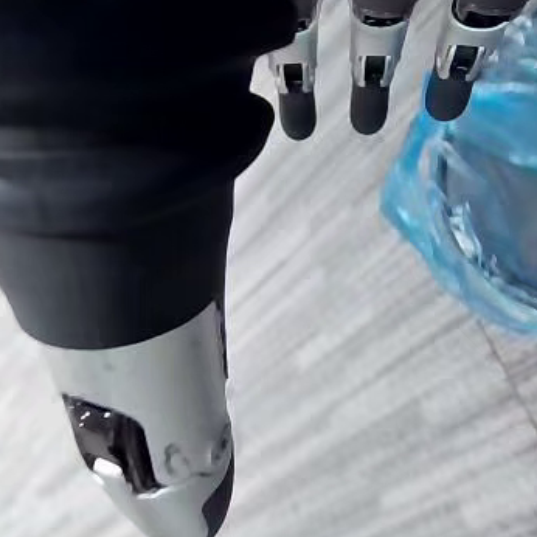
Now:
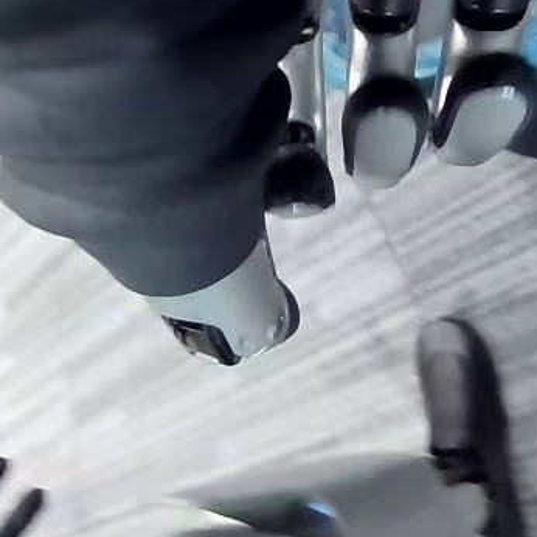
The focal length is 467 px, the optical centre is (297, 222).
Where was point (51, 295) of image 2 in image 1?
hidden
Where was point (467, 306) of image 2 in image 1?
out of view
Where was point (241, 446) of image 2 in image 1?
out of view
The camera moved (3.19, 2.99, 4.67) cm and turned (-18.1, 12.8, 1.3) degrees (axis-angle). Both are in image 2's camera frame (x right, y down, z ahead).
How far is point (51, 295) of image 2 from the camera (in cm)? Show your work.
Match in image 1: hidden, so can't triangulate
Depth by eye ≈ 80.3 cm
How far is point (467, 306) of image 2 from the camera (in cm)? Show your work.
Match in image 1: out of view, so can't triangulate
Depth by eye ≈ 44.9 cm
